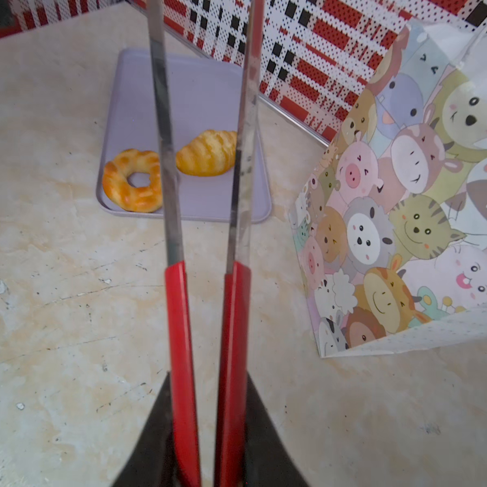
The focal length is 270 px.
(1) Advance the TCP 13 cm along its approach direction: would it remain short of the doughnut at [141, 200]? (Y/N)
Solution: Y
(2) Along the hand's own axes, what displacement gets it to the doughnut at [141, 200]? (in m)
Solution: You'd move 0.088 m left, 0.039 m down and 0.301 m forward.
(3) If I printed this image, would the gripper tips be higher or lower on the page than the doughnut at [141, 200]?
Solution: In the image, the gripper tips appear lower than the doughnut at [141, 200].
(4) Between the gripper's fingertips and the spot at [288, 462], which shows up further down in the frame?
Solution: In the frame, the spot at [288, 462] appears further down.
